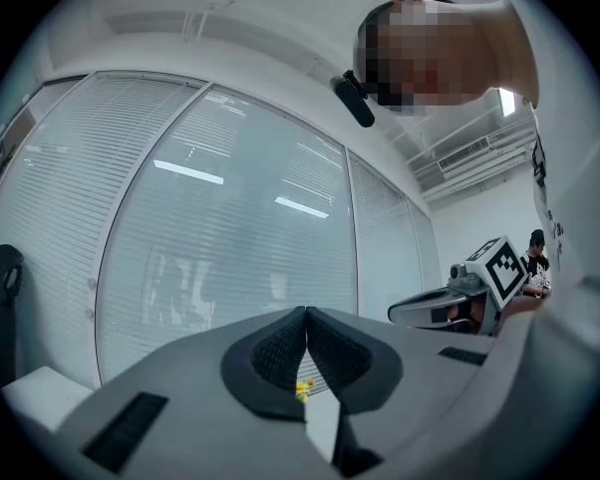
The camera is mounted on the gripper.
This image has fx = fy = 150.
**What's the camera's distance to the spot at pixel <244, 113>?
A. 644 mm
B. 336 mm**
A

**Let me know the depth of the spot at pixel <320, 243>.
A. 1204 mm
B. 686 mm**
B

**which is nearer, the spot at pixel <348, 284> or the spot at pixel <311, 277>
A. the spot at pixel <311, 277>
B. the spot at pixel <348, 284>**
A

**For this image, determine the depth of the spot at pixel <232, 315>.
A. 828 mm
B. 437 mm**
B

